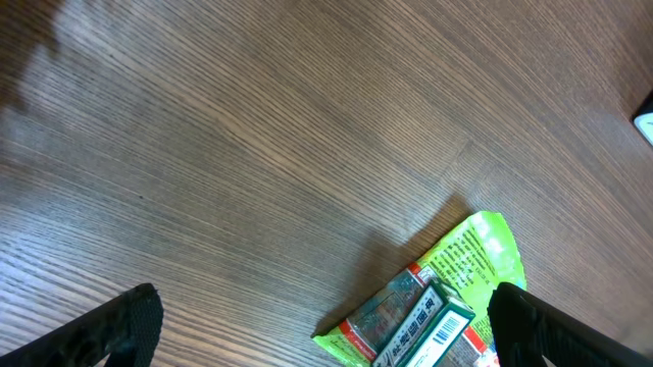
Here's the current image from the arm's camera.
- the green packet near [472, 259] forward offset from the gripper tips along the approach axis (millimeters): 145
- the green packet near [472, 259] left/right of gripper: right
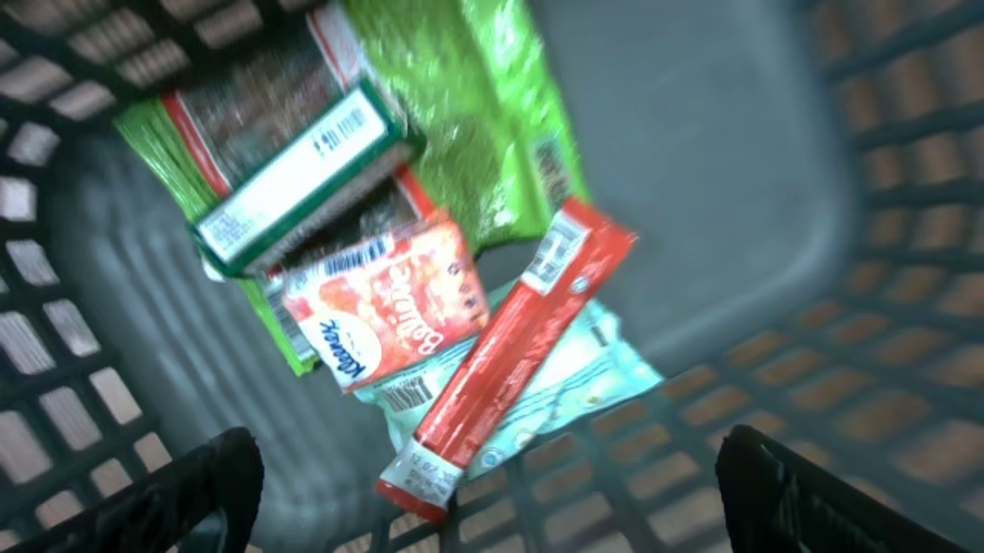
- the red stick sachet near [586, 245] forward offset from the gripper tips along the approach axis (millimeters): 118
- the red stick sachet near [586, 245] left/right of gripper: right
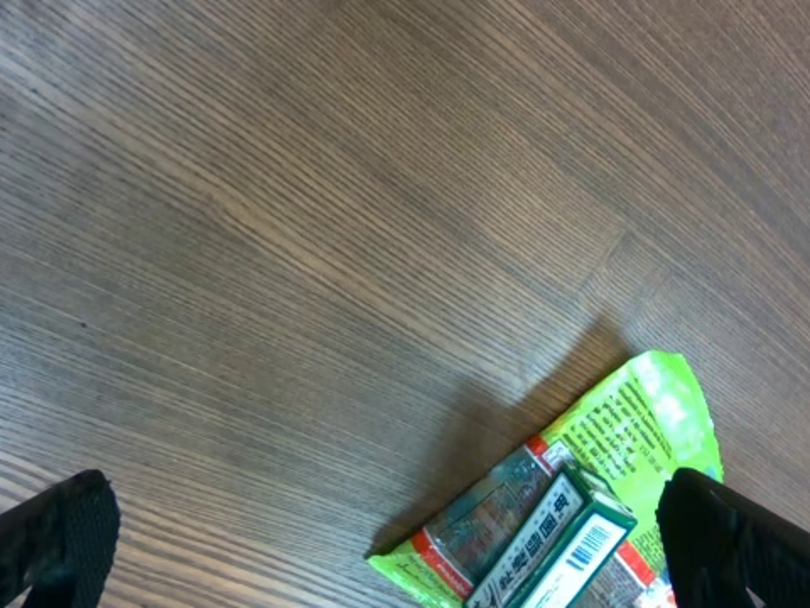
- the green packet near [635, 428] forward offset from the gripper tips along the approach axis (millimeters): 146
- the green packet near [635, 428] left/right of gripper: right
